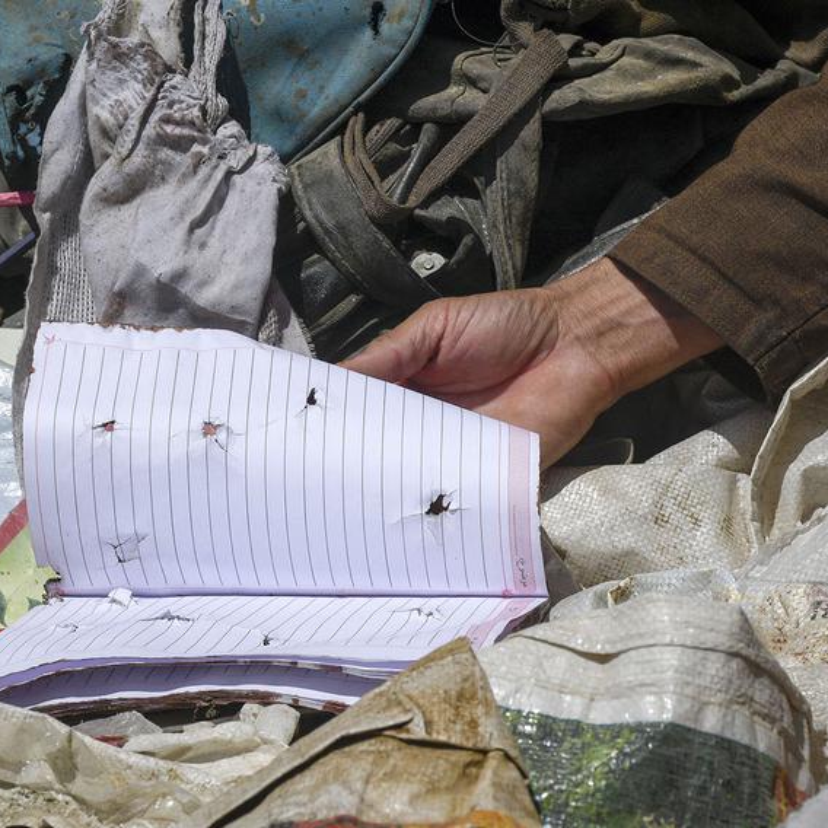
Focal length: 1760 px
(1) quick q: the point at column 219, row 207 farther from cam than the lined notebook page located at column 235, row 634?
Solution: Yes.
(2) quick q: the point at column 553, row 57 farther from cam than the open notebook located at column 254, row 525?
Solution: Yes.
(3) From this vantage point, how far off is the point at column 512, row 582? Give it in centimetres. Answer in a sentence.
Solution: The z-distance from the camera to the point at column 512, row 582 is 70.0 cm.
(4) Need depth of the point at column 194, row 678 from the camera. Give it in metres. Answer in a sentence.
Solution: The camera sees the point at column 194, row 678 at a depth of 0.690 m.
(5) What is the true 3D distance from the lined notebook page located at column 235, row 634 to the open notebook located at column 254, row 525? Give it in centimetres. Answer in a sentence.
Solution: A string stretched from the lined notebook page located at column 235, row 634 to the open notebook located at column 254, row 525 would measure 4.8 cm.
